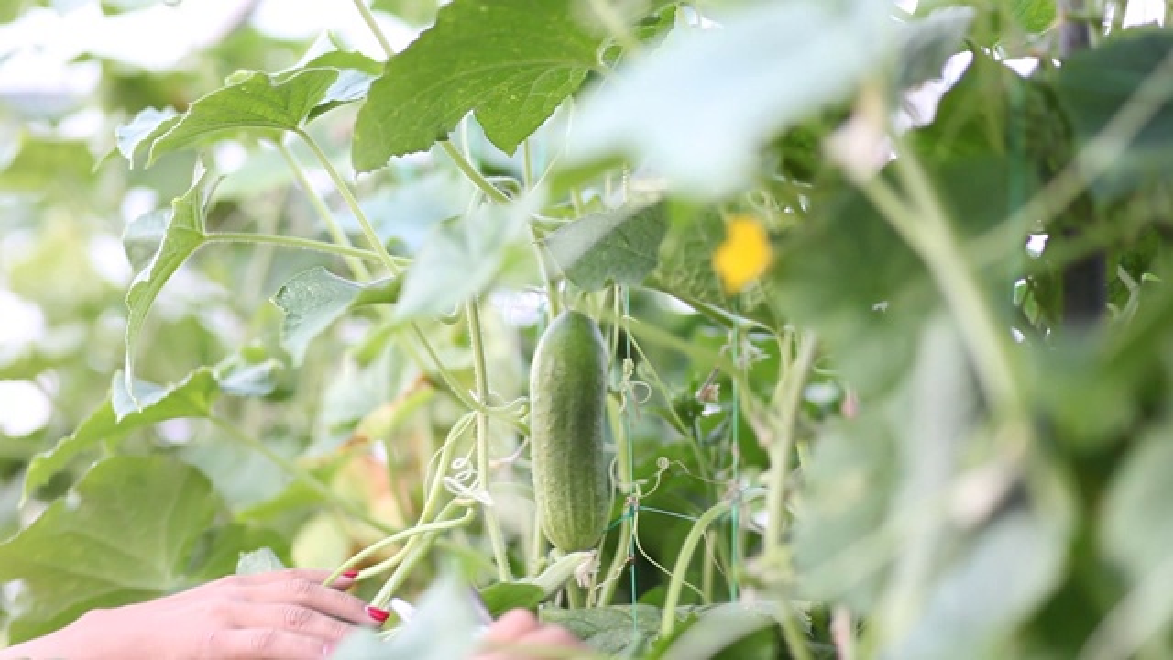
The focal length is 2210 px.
Measured from the camera, the small unripe cucumber at (x=570, y=433) is four feet away.
The distance from the small unripe cucumber at (x=570, y=433) to the green leaf at (x=167, y=259) is one foot.
